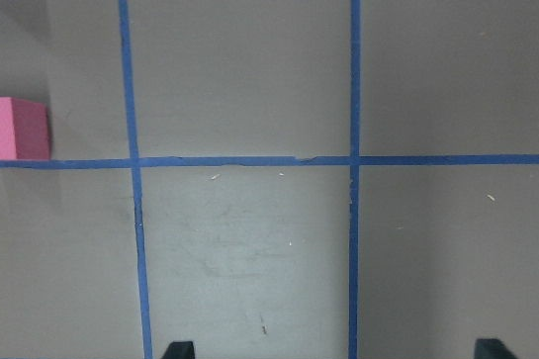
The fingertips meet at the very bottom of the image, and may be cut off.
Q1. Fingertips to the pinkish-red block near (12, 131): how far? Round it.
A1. ~43 centimetres

